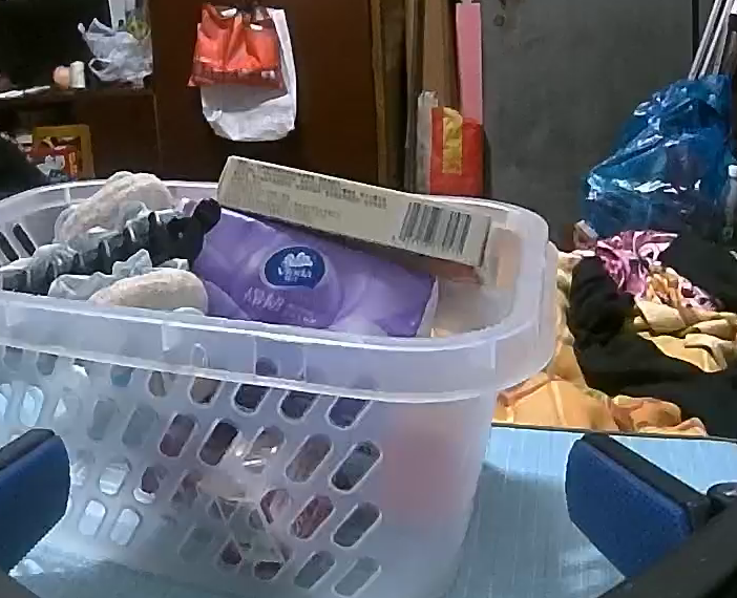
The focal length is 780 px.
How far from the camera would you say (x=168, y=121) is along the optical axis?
2.600 metres

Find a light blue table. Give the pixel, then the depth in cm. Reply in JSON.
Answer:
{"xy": [548, 476], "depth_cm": 38.5}

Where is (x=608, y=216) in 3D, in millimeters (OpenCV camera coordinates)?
(479, -160, 1510)

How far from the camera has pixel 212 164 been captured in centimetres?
260.8

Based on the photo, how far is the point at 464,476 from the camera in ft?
0.893

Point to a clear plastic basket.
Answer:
(77,403)

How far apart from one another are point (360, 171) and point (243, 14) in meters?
0.641

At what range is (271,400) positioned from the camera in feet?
0.825

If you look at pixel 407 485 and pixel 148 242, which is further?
pixel 148 242

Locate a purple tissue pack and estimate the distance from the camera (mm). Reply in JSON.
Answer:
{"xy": [313, 282], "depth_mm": 325}

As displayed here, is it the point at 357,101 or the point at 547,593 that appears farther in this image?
the point at 357,101

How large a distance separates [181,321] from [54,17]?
3.040m

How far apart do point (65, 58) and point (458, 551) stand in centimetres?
296.8

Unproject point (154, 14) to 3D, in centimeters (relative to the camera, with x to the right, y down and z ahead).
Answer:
(-72.4, -97.1, 248.5)

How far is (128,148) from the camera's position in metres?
2.686

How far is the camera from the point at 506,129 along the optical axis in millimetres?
2662

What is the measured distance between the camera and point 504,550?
13.04 inches

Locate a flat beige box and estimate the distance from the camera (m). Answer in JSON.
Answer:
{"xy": [359, 209], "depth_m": 0.329}

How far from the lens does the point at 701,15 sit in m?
2.422

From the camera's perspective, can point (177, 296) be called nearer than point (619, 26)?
Yes

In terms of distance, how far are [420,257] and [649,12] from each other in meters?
2.512
